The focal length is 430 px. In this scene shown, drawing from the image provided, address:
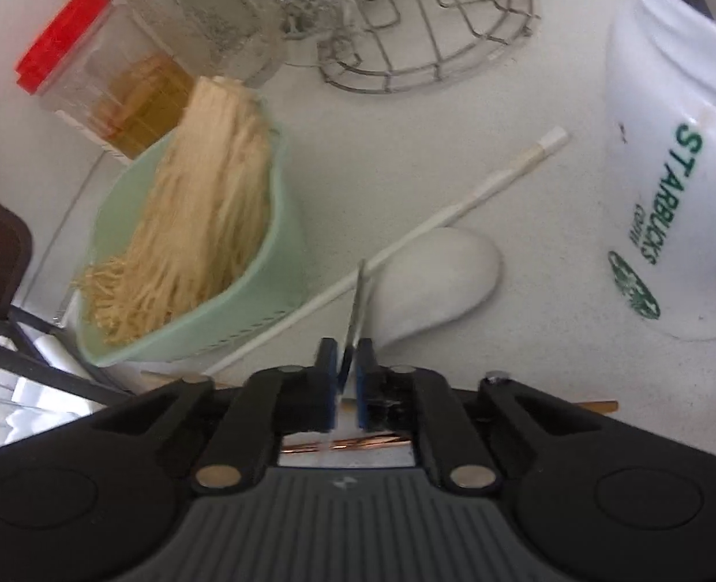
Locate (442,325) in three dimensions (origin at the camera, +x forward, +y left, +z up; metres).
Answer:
(0.188, -0.037, -0.015)

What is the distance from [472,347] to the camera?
178mm

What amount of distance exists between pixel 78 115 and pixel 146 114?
5.3cm

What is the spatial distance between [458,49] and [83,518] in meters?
0.30

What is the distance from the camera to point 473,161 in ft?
0.70

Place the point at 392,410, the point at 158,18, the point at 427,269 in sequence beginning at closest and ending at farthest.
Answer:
1. the point at 392,410
2. the point at 427,269
3. the point at 158,18

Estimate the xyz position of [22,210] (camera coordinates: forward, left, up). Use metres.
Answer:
(0.282, 0.285, 0.061)

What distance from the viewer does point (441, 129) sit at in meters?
0.23

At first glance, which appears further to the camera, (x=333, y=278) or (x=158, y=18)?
(x=158, y=18)

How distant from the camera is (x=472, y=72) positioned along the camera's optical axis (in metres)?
0.24

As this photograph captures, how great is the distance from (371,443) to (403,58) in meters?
0.24

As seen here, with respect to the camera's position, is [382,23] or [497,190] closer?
[497,190]

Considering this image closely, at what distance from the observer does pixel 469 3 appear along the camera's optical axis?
0.27 metres

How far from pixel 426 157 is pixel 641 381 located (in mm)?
159

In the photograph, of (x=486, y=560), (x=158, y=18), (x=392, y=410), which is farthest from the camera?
(x=158, y=18)

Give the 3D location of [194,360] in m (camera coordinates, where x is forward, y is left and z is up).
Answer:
(0.237, 0.093, -0.041)

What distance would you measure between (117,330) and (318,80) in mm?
229

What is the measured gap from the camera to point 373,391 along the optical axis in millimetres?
105

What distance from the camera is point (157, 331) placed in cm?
16.7

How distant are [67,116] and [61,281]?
16.3cm

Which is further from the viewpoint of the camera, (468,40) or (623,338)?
(468,40)

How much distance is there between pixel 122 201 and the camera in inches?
9.76

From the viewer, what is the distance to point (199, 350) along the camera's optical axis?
0.677ft
